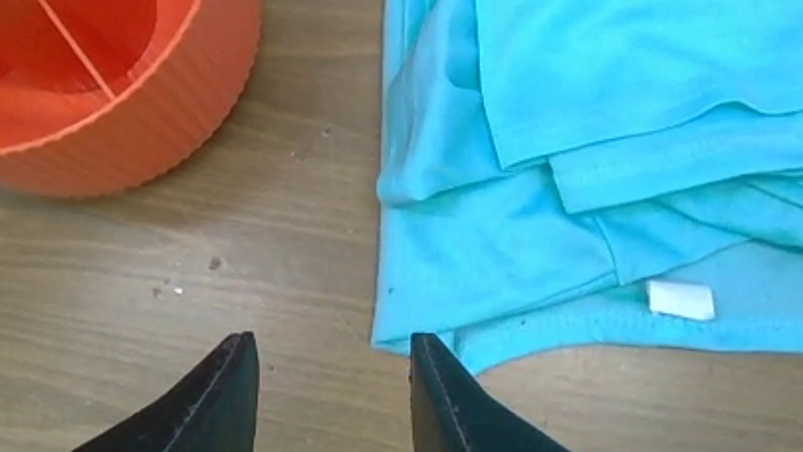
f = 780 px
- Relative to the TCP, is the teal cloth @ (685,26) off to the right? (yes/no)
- Yes
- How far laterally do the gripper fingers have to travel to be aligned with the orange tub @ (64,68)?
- Looks like 99 millimetres left.
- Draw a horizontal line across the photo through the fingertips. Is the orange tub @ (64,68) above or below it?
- The orange tub @ (64,68) appears above the fingertips in the photo.
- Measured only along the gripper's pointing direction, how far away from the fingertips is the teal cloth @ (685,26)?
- Around 179 millimetres to go.
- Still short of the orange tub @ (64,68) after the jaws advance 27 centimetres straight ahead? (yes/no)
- No
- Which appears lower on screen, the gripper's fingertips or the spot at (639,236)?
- The gripper's fingertips are lower in the picture.
